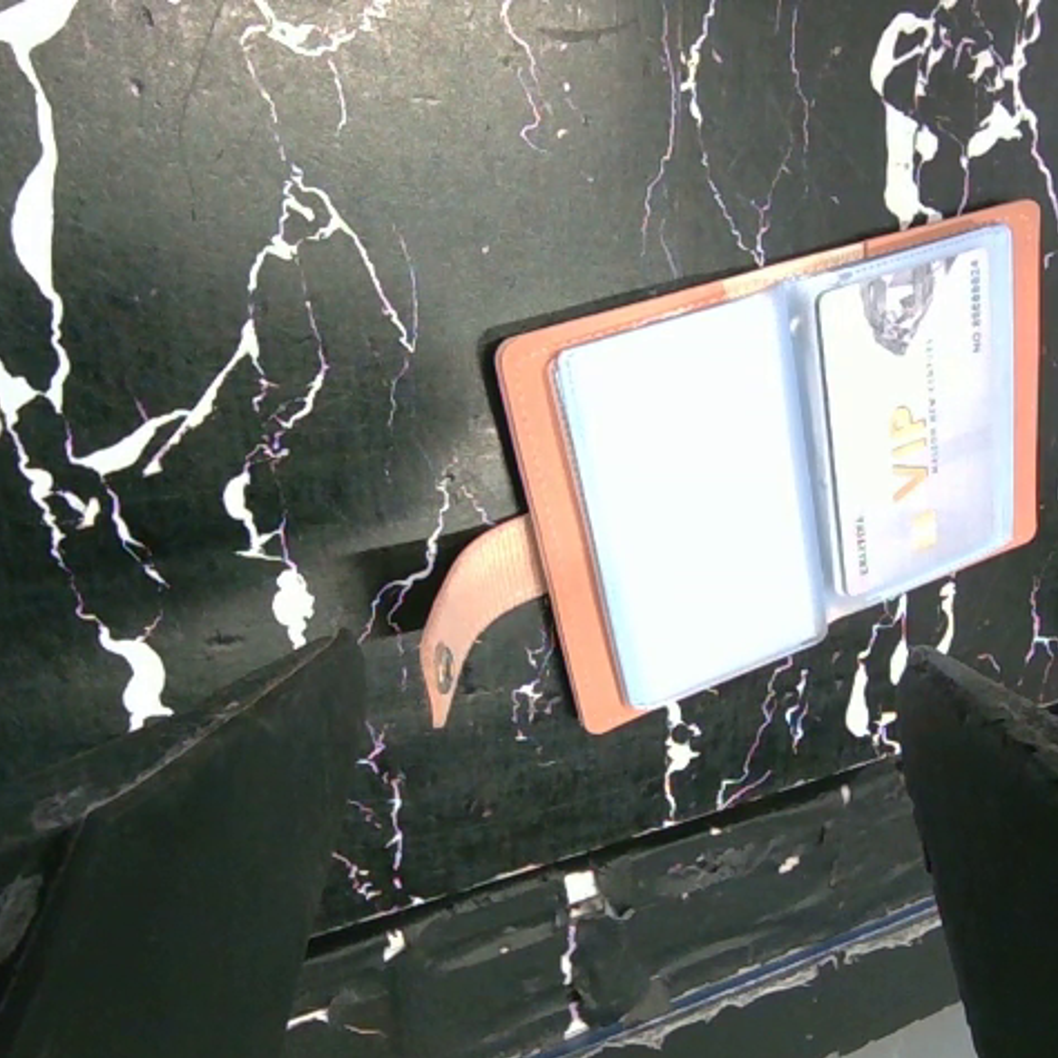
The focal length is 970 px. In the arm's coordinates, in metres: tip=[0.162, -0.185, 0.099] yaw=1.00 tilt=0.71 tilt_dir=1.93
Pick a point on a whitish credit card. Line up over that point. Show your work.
Whitish credit card: pixel (916, 324)
Going straight down, the gripper lands at: (456, 513)
Offset right in the image ≈ 0.120 m
Offset up in the image ≈ 0.039 m
Image right, in the arm's axes = (cos(yaw), sin(yaw)) = (cos(1.00), sin(1.00)) = (0.540, 0.841)
Image up, in the arm's axes = (-sin(yaw), cos(yaw)) = (-0.841, 0.540)
Move = offset right · image right + offset up · image up = 0.120 · (0.540, 0.841) + 0.039 · (-0.841, 0.540) = (0.032, 0.122) m
New position = tip + move = (0.162, -0.185) + (0.032, 0.122) = (0.194, -0.063) m
Length of the move = √(0.032² + 0.122²) = 0.126 m
Already lined up (within 0.02 m)? 0.126 ≥ 0.02, so no
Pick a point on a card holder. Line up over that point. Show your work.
Card holder: pixel (771, 422)
Going straight down, the gripper lands at: (456, 513)
Offset right in the image ≈ 0.079 m
Offset up in the image ≈ 0.016 m
Image right, in the arm's axes = (cos(yaw), sin(yaw)) = (cos(1.00), sin(1.00)) = (0.540, 0.841)
Image up, in the arm's axes = (-sin(yaw), cos(yaw)) = (-0.841, 0.540)
Move = offset right · image right + offset up · image up = 0.079 · (0.540, 0.841) + 0.016 · (-0.841, 0.540) = (0.029, 0.075) m
New position = tip + move = (0.162, -0.185) + (0.029, 0.075) = (0.191, -0.110) m
Length of the move = √(0.029² + 0.075²) = 0.080 m
Already lined up (within 0.02 m)? 0.080 ≥ 0.02, so no
